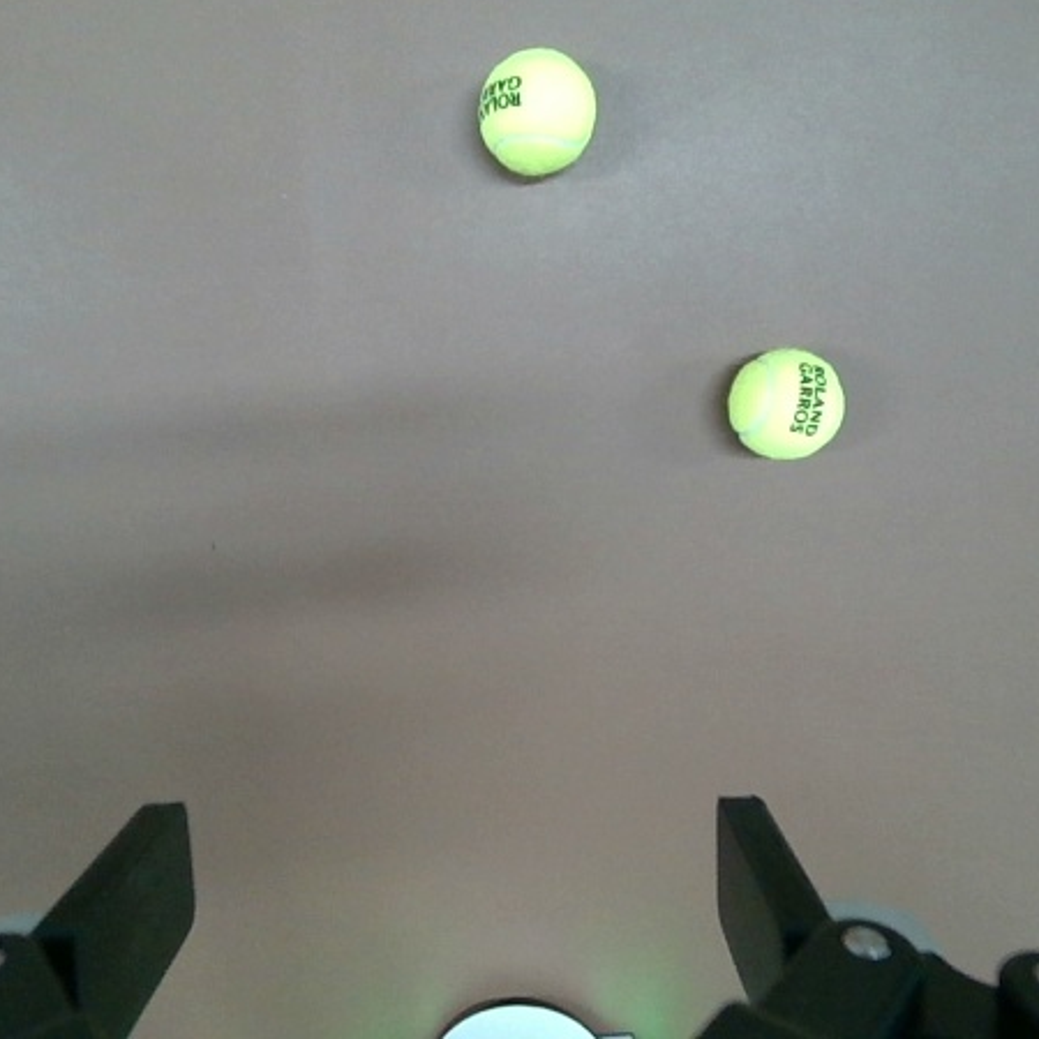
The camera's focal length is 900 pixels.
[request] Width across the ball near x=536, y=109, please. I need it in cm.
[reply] 6.5 cm.
